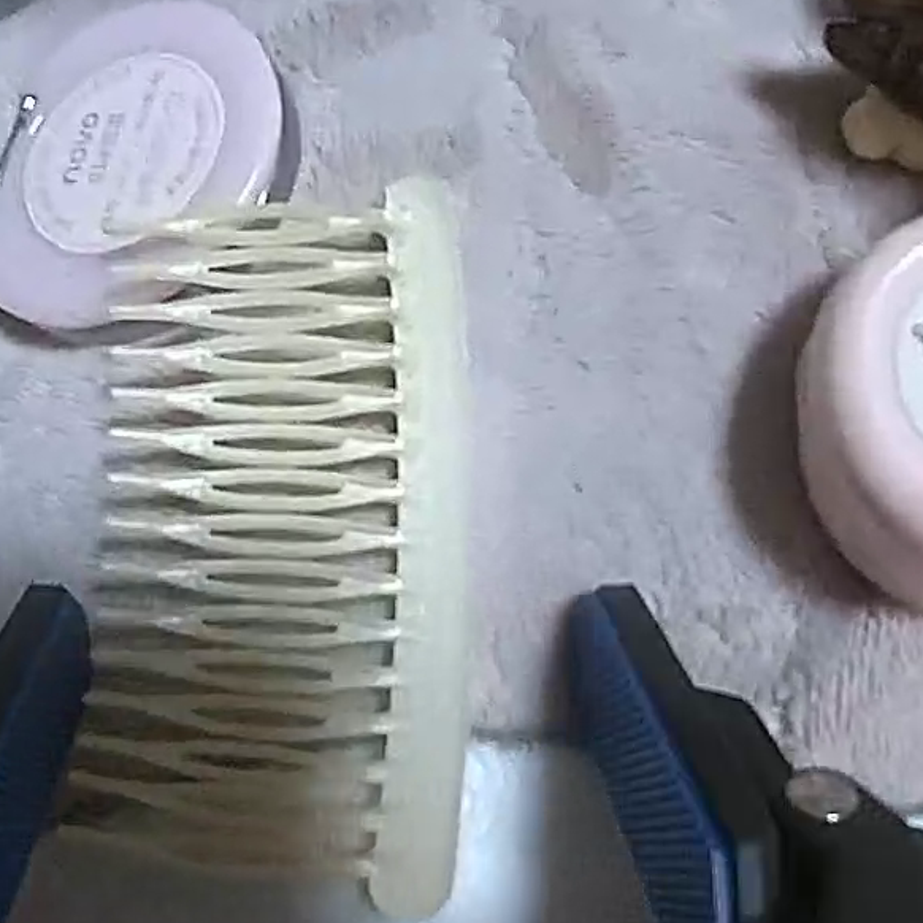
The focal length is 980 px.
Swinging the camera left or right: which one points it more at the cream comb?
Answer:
Left
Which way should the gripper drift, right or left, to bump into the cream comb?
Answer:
Left
